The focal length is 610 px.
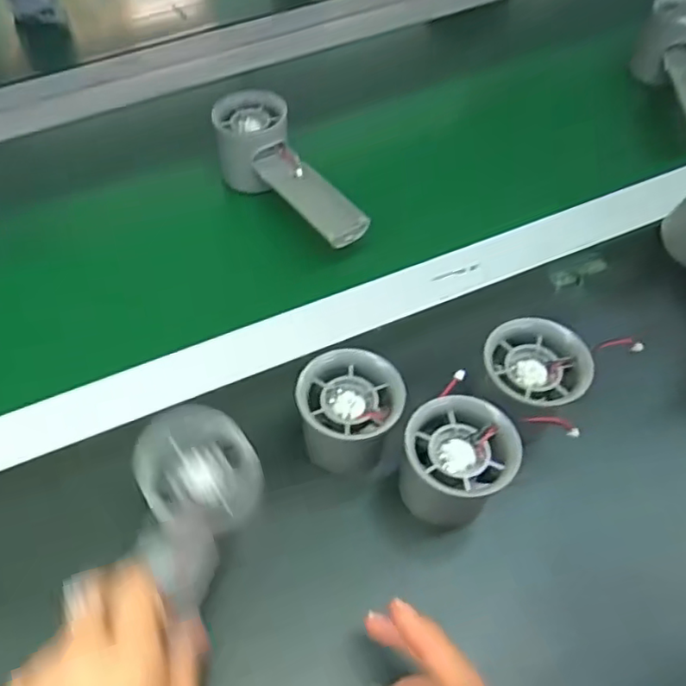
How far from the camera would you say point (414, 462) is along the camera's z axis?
0.305m

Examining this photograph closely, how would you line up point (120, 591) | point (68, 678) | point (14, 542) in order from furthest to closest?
point (14, 542), point (120, 591), point (68, 678)

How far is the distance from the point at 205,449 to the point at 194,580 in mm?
65

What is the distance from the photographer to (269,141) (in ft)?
1.583

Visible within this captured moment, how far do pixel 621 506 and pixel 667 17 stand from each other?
0.430 m

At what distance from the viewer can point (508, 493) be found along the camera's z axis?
436 mm

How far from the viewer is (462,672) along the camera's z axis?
222mm

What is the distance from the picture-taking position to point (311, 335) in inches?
17.31

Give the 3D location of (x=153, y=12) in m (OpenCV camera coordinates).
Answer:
(-0.245, -0.415, 0.806)

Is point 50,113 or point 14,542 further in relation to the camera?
point 50,113

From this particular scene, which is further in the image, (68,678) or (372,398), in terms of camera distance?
(372,398)

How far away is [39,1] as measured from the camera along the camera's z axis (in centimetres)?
64.6

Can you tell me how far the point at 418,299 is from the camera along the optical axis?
1.447 ft

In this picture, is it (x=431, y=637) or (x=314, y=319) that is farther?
(x=314, y=319)

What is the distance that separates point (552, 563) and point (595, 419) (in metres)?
0.104

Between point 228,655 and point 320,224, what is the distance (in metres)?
0.292

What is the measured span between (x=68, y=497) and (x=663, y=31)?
2.012 ft

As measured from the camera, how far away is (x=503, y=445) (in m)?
0.318

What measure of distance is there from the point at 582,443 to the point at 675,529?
7.7 cm

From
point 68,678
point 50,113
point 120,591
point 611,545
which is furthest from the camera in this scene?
point 50,113

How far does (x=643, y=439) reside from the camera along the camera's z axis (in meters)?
0.424

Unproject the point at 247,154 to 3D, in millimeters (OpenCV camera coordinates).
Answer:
(-76, -142, 482)

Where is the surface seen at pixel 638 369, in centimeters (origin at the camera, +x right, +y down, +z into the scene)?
(19.6, 2.1, 43.5)
